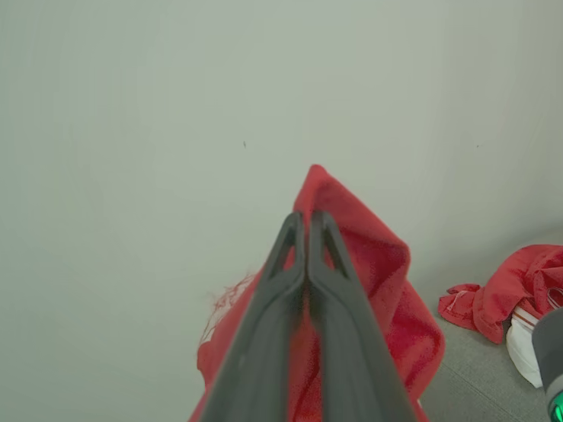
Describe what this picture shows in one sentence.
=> A gray gripper is in front of a piece of red fabric against a pale surface, with more red and white cloth at the right.
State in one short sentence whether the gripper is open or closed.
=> The gripper is closed.
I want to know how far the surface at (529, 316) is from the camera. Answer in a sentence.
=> From the lens, the surface at (529, 316) is about 46.3 cm away.
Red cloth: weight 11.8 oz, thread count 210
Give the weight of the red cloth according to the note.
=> 11.8 oz
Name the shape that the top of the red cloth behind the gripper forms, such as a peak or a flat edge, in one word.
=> Peak
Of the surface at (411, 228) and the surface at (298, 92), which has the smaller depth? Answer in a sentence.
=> For the surface at (411, 228) versus the surface at (298, 92), closer to the camera is the surface at (298, 92).
